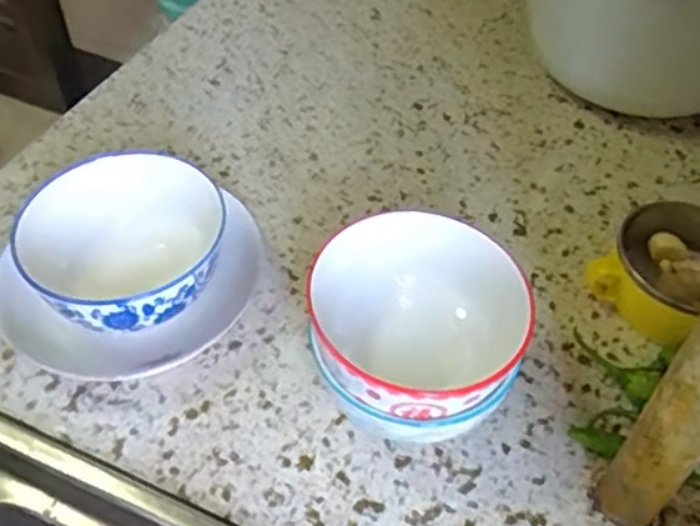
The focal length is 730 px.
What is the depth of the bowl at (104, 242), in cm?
48.5
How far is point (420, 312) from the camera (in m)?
0.391
